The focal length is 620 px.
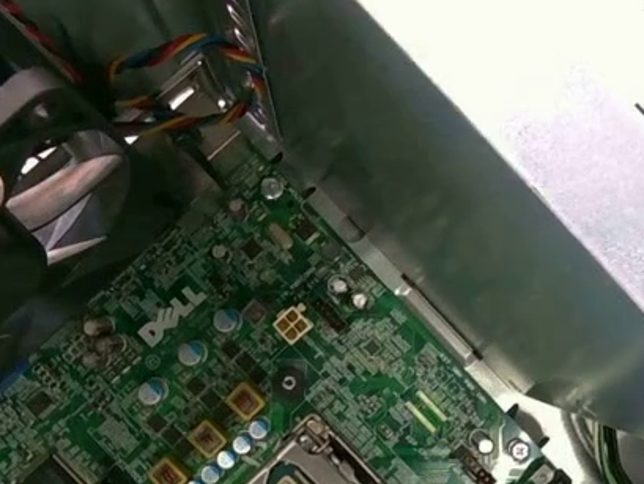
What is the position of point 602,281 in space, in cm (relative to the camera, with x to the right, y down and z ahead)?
(4.3, 0.6, 9.1)

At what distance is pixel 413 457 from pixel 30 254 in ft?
0.490

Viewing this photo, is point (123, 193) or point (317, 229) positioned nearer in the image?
point (123, 193)

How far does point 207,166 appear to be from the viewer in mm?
208

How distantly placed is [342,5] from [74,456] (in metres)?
0.188

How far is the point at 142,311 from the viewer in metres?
0.228

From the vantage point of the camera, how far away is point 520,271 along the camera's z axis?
0.120 meters

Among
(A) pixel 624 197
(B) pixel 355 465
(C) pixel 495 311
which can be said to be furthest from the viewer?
(B) pixel 355 465

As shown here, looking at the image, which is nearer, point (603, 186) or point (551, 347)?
point (603, 186)

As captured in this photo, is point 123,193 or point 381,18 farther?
point 123,193

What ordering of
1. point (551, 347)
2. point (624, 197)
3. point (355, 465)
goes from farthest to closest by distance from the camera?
point (355, 465) → point (551, 347) → point (624, 197)

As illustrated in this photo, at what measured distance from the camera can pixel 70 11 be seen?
141mm

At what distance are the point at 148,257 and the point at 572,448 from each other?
0.176m

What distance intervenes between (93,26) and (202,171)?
0.061 meters

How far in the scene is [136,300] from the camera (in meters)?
0.228

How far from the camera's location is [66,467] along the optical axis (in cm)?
21.9

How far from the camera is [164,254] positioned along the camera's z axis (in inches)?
9.08

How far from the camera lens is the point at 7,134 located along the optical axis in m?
0.091

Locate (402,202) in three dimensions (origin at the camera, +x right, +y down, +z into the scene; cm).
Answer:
(2.0, -1.0, 15.8)

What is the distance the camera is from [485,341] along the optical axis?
8.02 inches

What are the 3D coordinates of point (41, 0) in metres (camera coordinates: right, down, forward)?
(-0.055, -0.047, 0.132)

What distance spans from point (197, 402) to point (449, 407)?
92 mm

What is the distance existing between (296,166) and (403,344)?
0.079 meters
